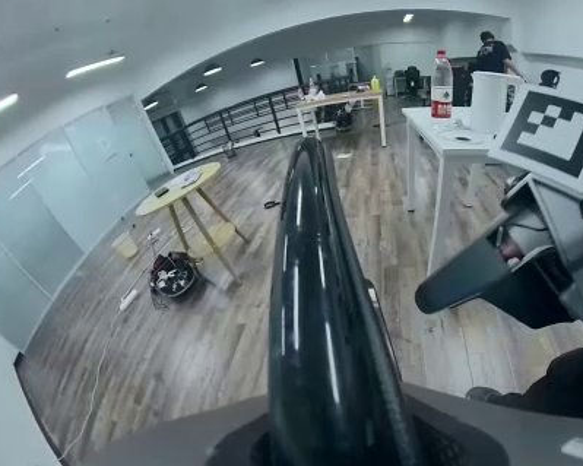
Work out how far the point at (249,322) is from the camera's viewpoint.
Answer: About 124.4 centimeters
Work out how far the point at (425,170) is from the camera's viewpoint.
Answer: About 201.3 centimeters
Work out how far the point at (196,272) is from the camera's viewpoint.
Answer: About 173.2 centimeters
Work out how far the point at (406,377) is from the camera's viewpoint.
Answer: About 69.9 centimeters
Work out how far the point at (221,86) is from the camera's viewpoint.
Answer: About 505.6 centimeters
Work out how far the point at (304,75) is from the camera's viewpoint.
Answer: About 469.5 centimeters
